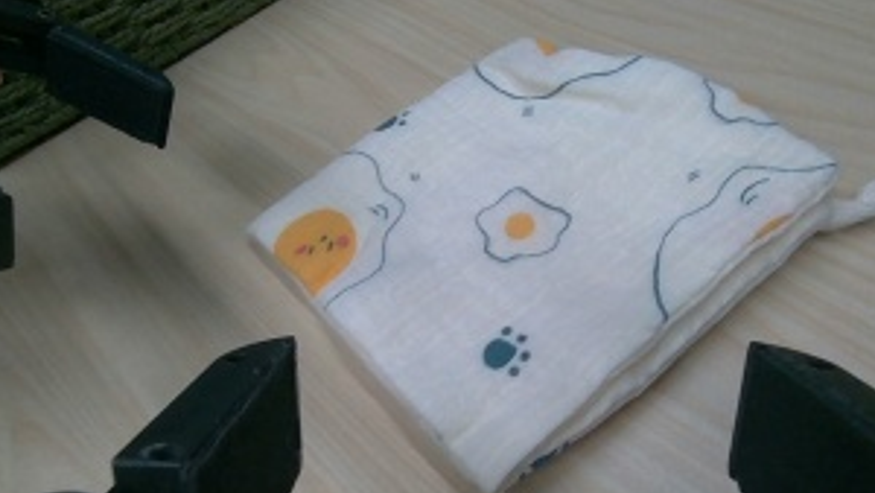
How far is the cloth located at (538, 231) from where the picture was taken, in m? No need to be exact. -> 0.21 m
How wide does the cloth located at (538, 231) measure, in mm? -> 147 mm
